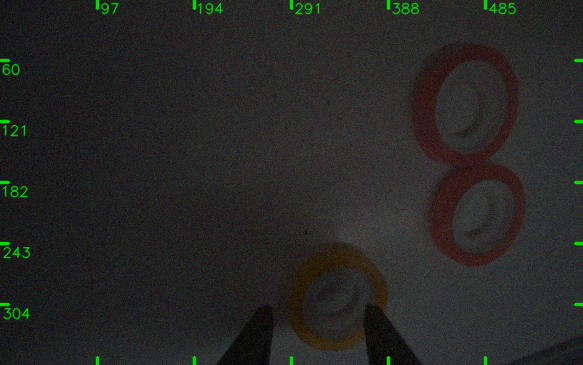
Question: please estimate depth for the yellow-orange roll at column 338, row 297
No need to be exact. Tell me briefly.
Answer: The yellow-orange roll at column 338, row 297 sits about 114 mm away.

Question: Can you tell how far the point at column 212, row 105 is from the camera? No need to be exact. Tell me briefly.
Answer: Close to 90 mm.

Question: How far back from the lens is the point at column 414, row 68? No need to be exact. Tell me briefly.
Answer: It's about 100 mm away.

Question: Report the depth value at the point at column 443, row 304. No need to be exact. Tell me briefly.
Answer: Its depth is about 130 mm.

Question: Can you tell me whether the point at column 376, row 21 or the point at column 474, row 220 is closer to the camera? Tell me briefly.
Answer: The point at column 376, row 21 is closest.

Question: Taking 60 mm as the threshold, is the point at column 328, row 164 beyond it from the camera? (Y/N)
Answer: Y.

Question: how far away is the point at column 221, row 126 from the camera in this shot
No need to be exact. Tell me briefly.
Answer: 92 mm or so.

